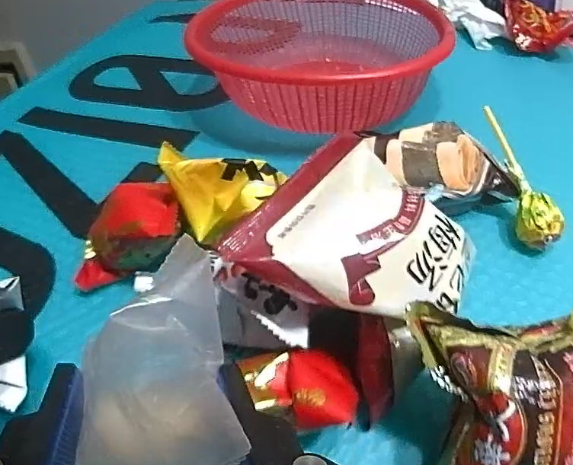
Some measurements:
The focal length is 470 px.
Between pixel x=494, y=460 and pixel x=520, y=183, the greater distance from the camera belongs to pixel x=520, y=183.
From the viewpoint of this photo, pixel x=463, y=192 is 21.6 centimetres away.
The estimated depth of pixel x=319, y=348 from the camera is 15.6 centimetres.
